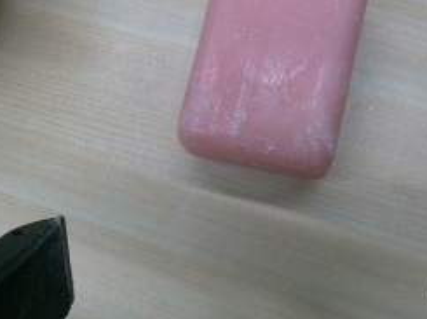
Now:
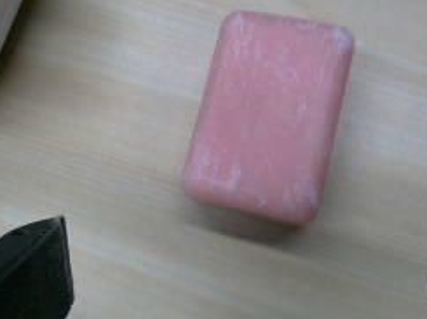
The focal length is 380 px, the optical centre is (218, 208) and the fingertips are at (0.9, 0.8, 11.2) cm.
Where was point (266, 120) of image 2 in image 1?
[273, 54]
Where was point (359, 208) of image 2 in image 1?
[378, 161]
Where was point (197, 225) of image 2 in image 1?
[196, 185]
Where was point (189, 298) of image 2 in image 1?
[188, 266]
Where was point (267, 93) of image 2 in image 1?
[274, 24]
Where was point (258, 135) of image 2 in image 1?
[265, 71]
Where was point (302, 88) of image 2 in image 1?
[314, 17]
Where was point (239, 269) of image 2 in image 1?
[244, 232]
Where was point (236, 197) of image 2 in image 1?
[240, 143]
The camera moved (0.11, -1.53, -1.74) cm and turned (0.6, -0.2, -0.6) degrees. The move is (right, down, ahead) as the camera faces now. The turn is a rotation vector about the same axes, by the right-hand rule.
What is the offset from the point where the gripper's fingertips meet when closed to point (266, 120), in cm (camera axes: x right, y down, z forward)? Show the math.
Same point in image 1: (273, 54)
Lens distortion: small
Without the rotation = (273, 54) rotated by (-0.6, 0.2, 0.6) degrees = (276, 59)
Disparity in y = 59 - 120 = -61 px
Pixels from centre = 59 - 208 = -149 px
Depth = (focal length * move down - pixels from centre * move ahead) / disparity = (380 * (-1.53) - (-149) * (-1.74)) / (-61) = (-581.4 - 259.26) / (-61) = -840.66 / (-61) = 13.8 cm
Right of the camera = (x - centre x) * depth / focal length = (266 - 218) * 13.8 / 380 = 1.7 cm
Down from the camera = (y - centre y) * depth / focal length = (120 - 208) * 13.8 / 380 = -3.2 cm
Offset = (right, down, depth) - fingertips = (1.7, -3.2, 13.8) - (0.9, 0.8, 11.2) = (0.8, -4.0, 2.6) cm
Between the fingers? no
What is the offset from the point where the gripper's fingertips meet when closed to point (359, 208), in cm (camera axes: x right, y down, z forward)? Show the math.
Same point in image 1: (378, 161)
Lens distortion: small
Without the rotation = (378, 161) rotated by (-0.6, 0.2, 0.6) degrees = (380, 167)
Disparity in y = 167 - 208 = -41 px
Pixels from centre = 167 - 208 = -41 px
Depth = (focal length * move down - pixels from centre * move ahead) / disparity = (380 * (-1.53) - (-41) * (-1.74)) / (-41) = (-581.4 - 71.34) / (-41) = -652.74 / (-41) = 15.9 cm
Right of the camera = (x - centre x) * depth / focal length = (359 - 218) * 15.9 / 380 = 5.9 cm
Down from the camera = (y - centre y) * depth / focal length = (208 - 208) * 15.9 / 380 = 0.0 cm
Offset = (right, down, depth) - fingertips = (5.9, 0.0, 15.9) - (0.9, 0.8, 11.2) = (5.0, -0.8, 4.7) cm
Between the fingers? no
